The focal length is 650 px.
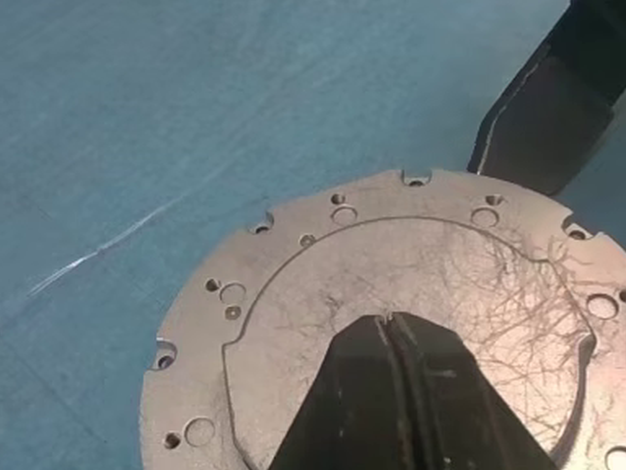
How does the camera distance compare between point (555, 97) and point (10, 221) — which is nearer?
point (555, 97)

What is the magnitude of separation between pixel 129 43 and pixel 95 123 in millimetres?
49

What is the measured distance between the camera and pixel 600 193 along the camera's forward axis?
0.590 feet

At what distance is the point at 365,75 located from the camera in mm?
225

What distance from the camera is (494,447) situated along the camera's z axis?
2.56 inches

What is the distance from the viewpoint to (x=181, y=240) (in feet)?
0.610

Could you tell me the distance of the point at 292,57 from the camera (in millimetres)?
238

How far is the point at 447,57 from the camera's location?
22.4 centimetres

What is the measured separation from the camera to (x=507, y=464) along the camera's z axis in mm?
64

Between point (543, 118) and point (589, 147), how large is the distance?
0.014 meters

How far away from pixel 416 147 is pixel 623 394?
111 millimetres

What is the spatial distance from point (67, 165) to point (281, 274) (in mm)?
123

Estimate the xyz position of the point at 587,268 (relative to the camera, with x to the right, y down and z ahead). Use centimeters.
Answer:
(5.1, 0.6, 11.8)

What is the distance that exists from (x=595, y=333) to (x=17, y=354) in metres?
0.142

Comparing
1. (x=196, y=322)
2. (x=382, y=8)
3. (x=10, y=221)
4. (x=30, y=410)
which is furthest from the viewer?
(x=382, y=8)

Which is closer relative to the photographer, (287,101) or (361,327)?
(361,327)

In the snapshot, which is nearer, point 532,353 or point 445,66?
point 532,353

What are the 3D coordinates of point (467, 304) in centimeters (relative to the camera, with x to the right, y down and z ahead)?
(2.7, 1.2, 11.3)

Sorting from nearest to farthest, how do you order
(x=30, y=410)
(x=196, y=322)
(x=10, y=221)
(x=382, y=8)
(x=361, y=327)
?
1. (x=361, y=327)
2. (x=196, y=322)
3. (x=30, y=410)
4. (x=10, y=221)
5. (x=382, y=8)

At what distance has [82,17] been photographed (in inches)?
11.06

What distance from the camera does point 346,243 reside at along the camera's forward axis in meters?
0.128

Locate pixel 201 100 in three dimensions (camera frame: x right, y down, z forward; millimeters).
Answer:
(-40, -47, 229)
